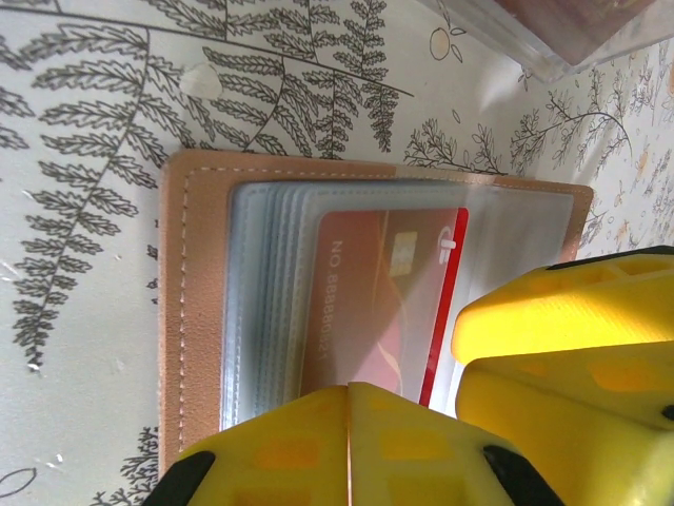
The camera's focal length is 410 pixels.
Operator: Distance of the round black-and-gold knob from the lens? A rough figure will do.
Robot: No round black-and-gold knob in view, so I can't say.
Operator: how far away is the card from the camera in this shot
A rough figure will do.
Robot: It's about 0.10 meters away.
Operator: The surface at (634, 127) from the surface at (638, 290), distance? A rough figure will do.
Robot: Looks like 0.19 meters.
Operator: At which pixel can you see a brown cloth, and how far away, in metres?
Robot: No brown cloth in view, so I can't say.
Operator: Check whether the distance from the camera to the surface at (382, 21) exceeds 0.2 meters.
Robot: No
